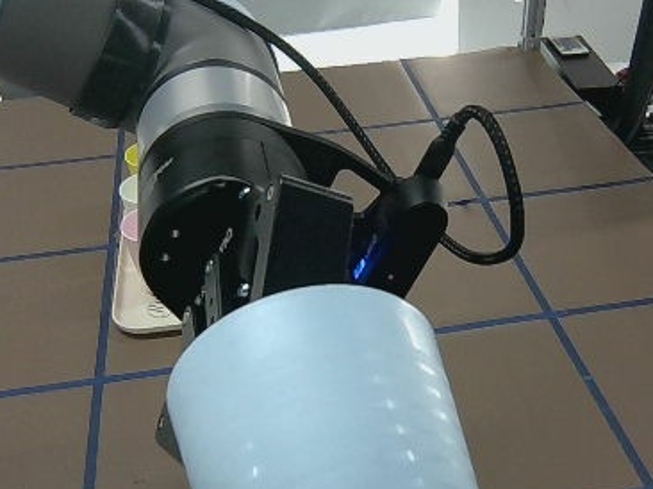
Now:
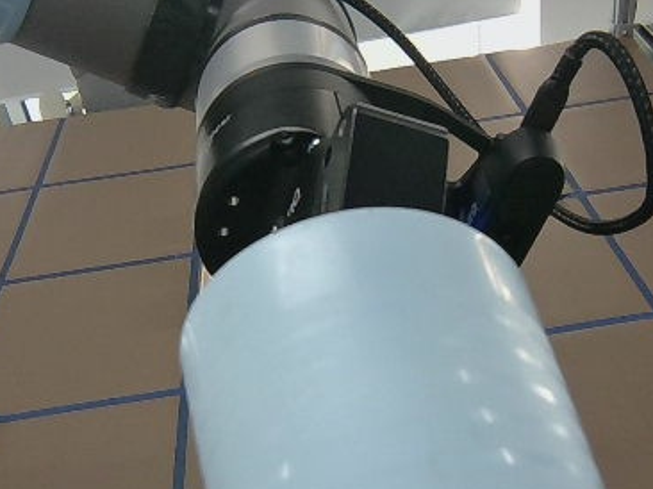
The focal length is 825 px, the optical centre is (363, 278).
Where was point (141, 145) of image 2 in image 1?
[58, 134]
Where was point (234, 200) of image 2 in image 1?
moved
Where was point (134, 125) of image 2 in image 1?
[51, 114]
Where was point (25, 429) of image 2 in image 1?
out of view
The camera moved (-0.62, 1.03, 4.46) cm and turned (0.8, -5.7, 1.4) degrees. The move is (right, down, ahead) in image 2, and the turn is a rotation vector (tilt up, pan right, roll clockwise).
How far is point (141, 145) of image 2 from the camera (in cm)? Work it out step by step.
In image 1: (58, 134)
Lens distortion: small
Corrected for the turn = (58, 134) rotated by (-0.8, 5.7, -1.4) degrees = (146, 156)
Parallax in y = 156 - 145 = 11 px
Pixels from centre = 156 - 278 = -122 px
Depth = (focal length · move down - pixels from centre · move ahead) / parallax = (825 · 1.03 - (-122) · 4.46) / 11 = (849.75 - (-544.12)) / 11 = 1393.87 / 11 = 126.7 cm
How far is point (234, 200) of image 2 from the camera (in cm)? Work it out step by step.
In image 1: it moved, so can't triangulate
Depth by eye ≈ 25.3 cm
